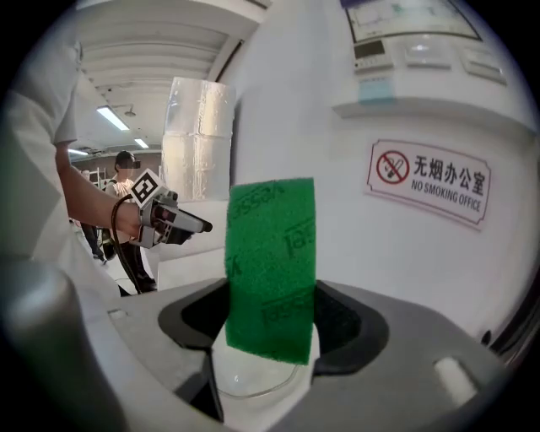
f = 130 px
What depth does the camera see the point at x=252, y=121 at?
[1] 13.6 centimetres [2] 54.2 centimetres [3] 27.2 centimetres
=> 2
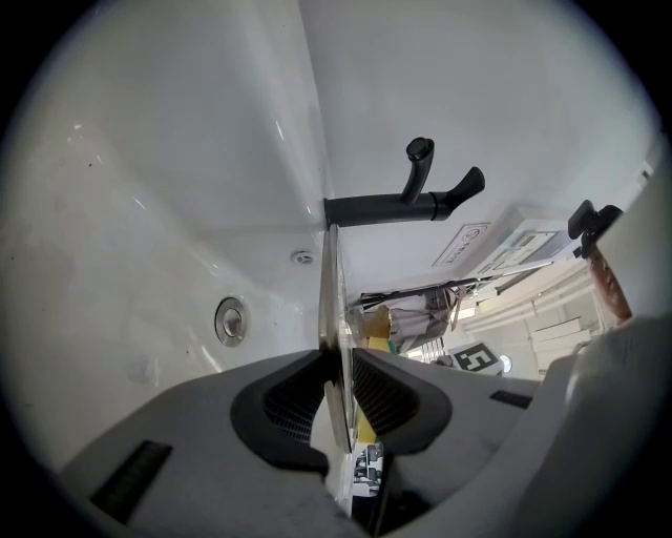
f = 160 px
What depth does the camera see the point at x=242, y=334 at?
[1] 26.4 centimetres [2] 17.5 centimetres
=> 2
